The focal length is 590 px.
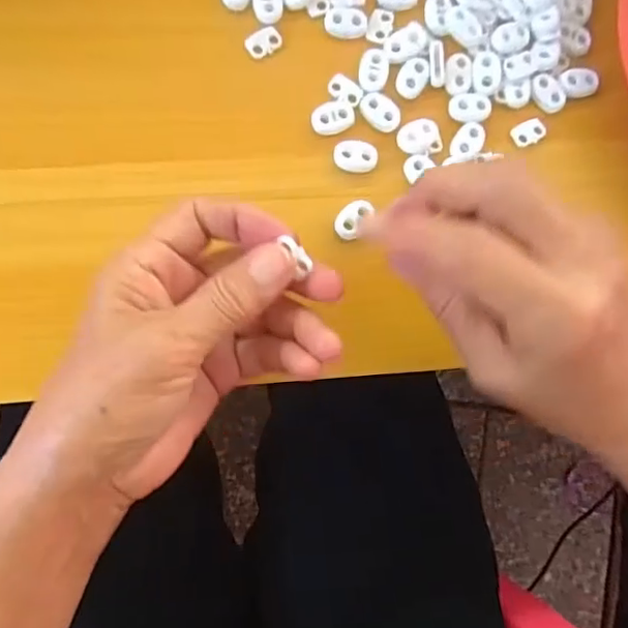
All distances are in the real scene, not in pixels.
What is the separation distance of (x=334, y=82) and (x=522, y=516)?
71.7 cm

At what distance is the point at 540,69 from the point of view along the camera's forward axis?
331 mm

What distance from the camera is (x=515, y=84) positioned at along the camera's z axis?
0.33 m

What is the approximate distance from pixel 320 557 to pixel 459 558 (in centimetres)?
10.5

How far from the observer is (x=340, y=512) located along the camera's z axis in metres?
0.41

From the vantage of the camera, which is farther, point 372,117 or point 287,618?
point 287,618

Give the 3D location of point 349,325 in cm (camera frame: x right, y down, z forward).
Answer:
(1.7, 0.6, 28.4)

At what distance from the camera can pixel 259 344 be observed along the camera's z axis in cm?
25.7

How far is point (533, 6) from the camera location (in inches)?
13.07

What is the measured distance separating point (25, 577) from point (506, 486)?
752mm

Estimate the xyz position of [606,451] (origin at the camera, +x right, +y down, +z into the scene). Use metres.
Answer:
(0.122, 0.058, 0.247)

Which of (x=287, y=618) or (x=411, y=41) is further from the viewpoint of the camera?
(x=287, y=618)

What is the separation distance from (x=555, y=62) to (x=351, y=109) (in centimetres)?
11.6

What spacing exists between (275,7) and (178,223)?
148mm

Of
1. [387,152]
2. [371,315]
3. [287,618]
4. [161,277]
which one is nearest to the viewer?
[161,277]

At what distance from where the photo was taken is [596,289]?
0.688 feet

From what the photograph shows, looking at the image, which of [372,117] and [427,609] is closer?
[372,117]

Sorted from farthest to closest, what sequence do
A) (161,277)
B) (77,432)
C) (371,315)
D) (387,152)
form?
(387,152) → (371,315) → (161,277) → (77,432)

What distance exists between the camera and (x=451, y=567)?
16.17 inches

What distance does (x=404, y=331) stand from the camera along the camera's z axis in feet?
0.92

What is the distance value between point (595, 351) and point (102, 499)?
0.626ft

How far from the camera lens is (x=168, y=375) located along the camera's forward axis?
214mm

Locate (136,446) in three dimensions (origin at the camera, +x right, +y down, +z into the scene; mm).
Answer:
(-68, 51, 218)
